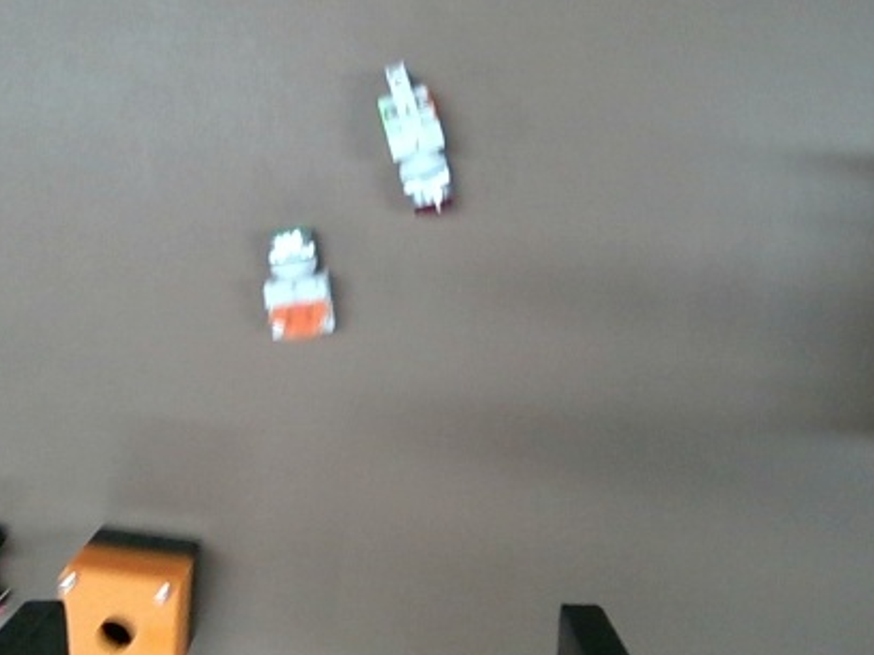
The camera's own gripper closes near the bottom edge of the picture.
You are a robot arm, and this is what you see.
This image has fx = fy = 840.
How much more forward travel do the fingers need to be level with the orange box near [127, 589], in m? 0.320
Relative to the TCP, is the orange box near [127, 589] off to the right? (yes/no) No
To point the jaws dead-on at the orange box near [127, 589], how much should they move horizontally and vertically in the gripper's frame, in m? 0.132 to the left, 0.118 down
